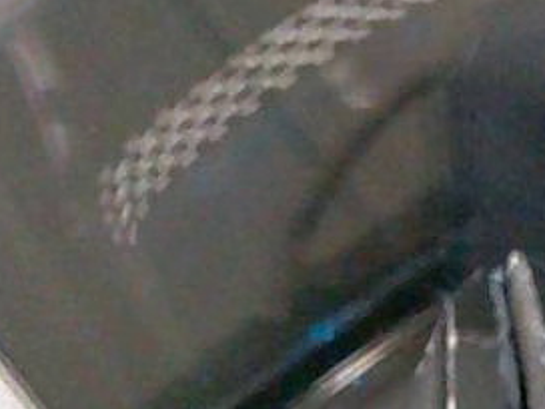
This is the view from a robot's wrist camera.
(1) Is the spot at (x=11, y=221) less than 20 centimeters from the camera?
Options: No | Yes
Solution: No
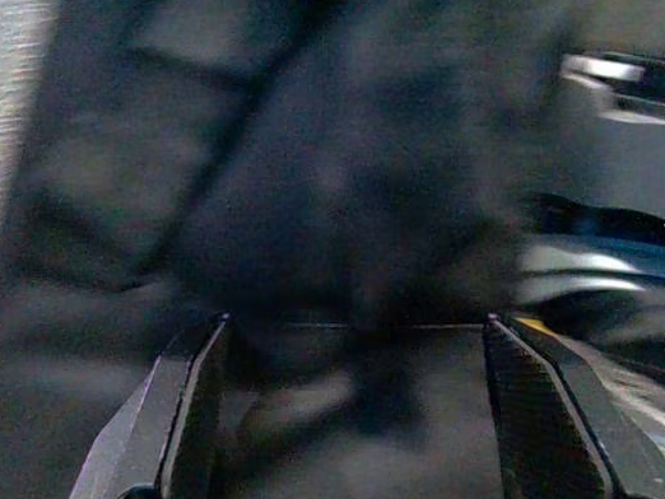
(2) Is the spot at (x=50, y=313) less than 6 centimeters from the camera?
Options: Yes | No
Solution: No
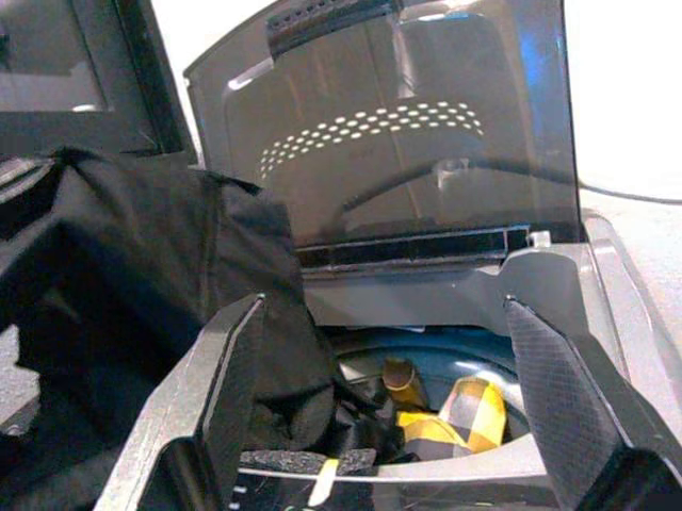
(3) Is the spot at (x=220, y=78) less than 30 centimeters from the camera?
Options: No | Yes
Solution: No
